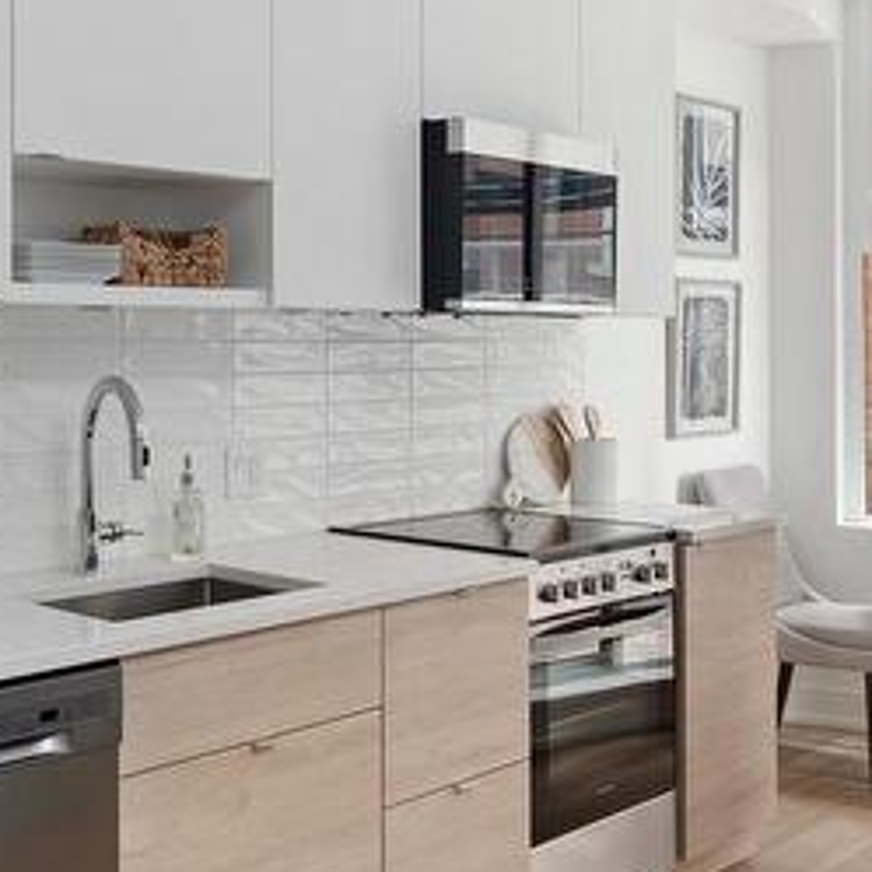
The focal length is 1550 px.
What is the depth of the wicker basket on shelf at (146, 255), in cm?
303.1
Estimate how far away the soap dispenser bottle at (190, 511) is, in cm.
322.1
